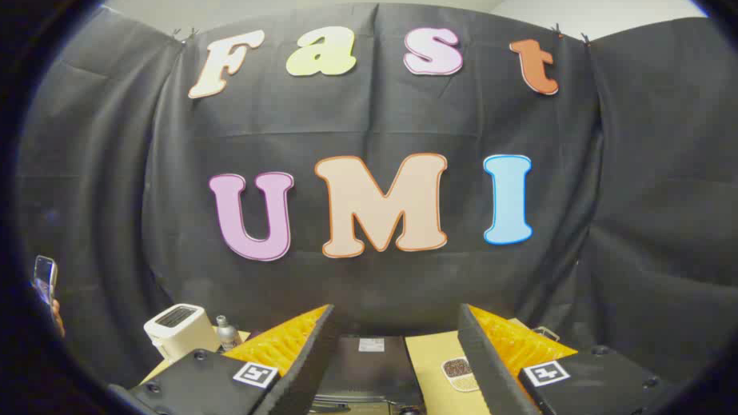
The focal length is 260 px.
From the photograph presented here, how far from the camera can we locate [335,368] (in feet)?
1.310

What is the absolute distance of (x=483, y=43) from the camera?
684 mm

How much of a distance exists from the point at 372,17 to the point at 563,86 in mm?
769

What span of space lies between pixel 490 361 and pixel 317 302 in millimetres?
760

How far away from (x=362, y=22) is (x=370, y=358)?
1.095 metres

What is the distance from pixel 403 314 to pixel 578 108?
106.6cm

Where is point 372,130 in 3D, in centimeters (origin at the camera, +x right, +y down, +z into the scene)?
(0.7, -24.8, 71.1)

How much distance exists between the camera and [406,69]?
2.305 feet

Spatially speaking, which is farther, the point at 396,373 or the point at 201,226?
the point at 201,226

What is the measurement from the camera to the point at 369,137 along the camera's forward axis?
71.2cm

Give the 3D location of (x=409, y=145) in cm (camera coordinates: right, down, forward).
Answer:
(11.1, -19.9, 71.1)

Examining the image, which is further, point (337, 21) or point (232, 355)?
point (337, 21)

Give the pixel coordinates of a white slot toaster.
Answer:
[180,329]

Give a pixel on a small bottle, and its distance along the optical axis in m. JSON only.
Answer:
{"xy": [226, 334], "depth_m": 0.559}

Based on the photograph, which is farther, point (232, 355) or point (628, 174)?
point (628, 174)

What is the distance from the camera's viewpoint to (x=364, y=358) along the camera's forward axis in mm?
430

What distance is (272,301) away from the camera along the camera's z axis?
765mm

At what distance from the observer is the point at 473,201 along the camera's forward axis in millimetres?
724

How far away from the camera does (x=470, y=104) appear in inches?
27.65

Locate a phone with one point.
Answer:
(45, 281)

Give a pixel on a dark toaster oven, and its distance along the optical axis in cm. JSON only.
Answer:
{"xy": [370, 384], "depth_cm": 34.1}
